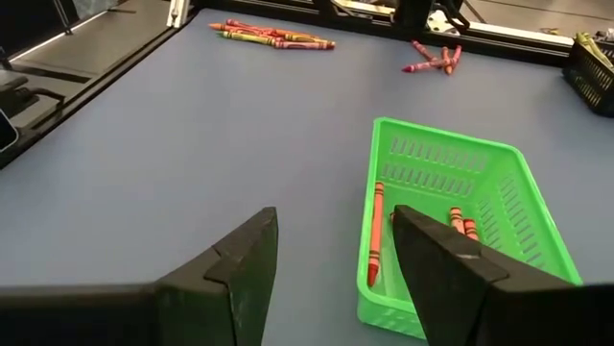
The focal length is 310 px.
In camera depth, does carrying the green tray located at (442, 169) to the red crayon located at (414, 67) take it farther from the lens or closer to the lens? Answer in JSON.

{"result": "farther"}

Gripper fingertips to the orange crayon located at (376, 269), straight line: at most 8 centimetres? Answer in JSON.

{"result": false}

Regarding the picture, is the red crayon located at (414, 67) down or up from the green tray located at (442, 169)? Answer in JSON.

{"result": "up"}

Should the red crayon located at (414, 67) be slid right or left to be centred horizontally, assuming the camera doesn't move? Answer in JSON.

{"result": "left"}

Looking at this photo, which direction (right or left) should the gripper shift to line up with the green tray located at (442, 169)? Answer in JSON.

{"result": "right"}

